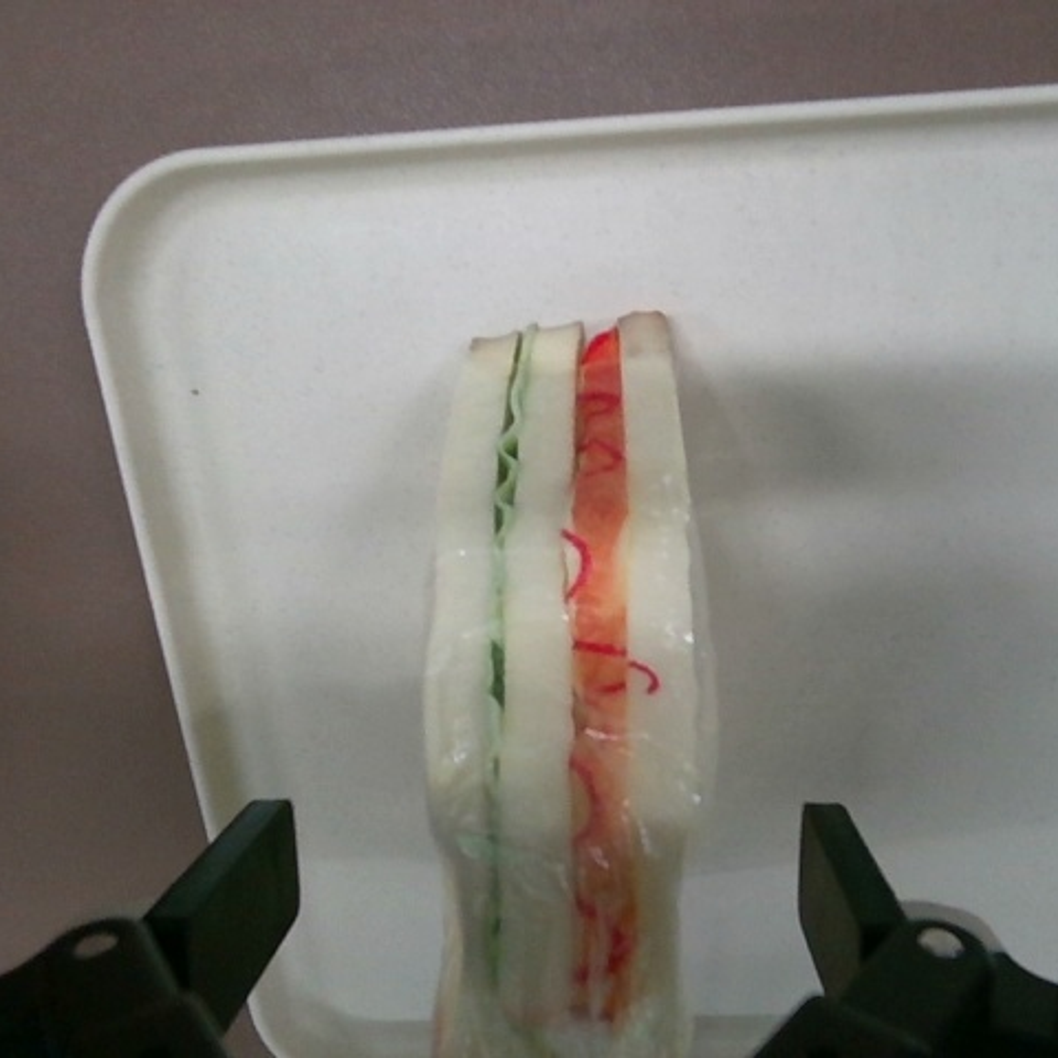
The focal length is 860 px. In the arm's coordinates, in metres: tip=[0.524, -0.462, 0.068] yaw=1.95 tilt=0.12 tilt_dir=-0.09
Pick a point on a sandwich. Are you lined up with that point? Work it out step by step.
Sandwich: pixel (569, 728)
Going straight down, the gripper lands at: (555, 814)
Offset right in the image ≈ 0.006 m
Offset up in the image ≈ 0.030 m
Image right, in the arm's axes = (cos(yaw), sin(yaw)) = (cos(1.95), sin(1.95)) = (-0.370, 0.929)
Image up, in the arm's axes = (-sin(yaw), cos(yaw)) = (-0.929, -0.370)
Move = offset right * image right + offset up * image up = 0.006 * (-0.370, 0.929) + 0.030 * (-0.929, -0.370) = (-0.030, -0.006) m
Target = tip + move = (0.524, -0.462) + (-0.030, -0.006) = (0.494, -0.468) m
Distance to move = sqrt((-0.030)^2 + (-0.006)^2) = 0.031 m
Lined up (within 0.02 m)? 0.031 >= 0.02, so no
